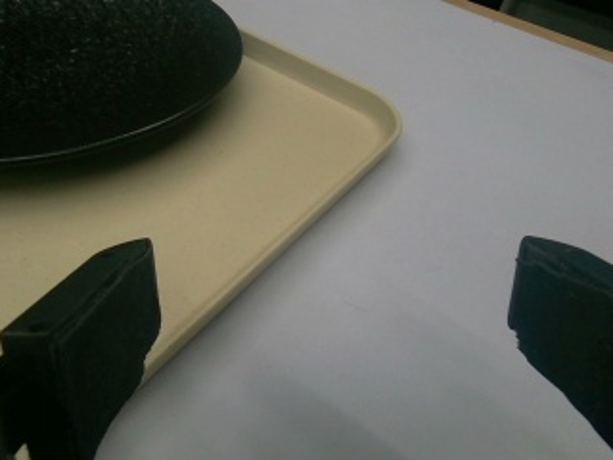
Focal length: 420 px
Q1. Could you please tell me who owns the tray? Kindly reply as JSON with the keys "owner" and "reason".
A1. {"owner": null, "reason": "The photo doesn't show who owns the tray, so I can't tell."}

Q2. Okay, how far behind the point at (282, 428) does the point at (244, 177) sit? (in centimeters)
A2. 6.9 cm.

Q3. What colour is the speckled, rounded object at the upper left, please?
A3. It is black with lighter speckles.

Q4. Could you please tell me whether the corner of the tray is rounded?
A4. Yes, it is rounded.

